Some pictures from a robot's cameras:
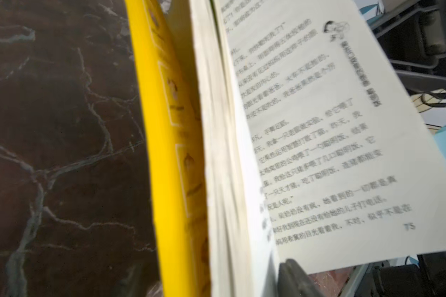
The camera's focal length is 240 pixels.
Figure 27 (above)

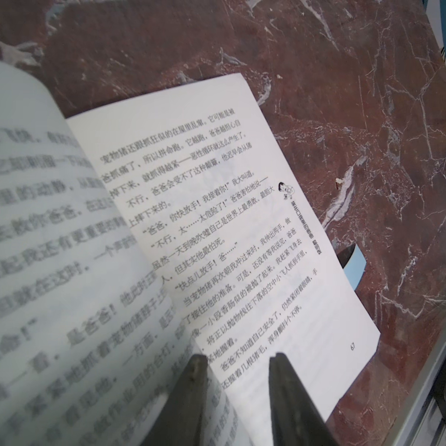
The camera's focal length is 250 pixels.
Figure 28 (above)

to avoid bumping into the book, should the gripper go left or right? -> right
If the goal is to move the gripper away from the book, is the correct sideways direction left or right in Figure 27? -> left
